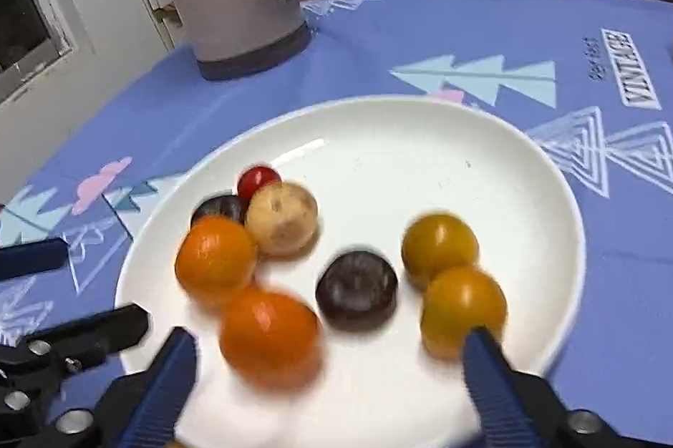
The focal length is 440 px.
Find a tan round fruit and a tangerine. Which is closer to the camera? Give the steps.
Tan round fruit: pixel (281, 220), depth ≈ 24.5 cm
Tangerine: pixel (218, 250), depth ≈ 21.7 cm
Depths: 21.7 < 24.5
Closer: tangerine
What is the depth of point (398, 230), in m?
0.257
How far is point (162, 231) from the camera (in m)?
0.280
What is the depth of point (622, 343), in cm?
17.3
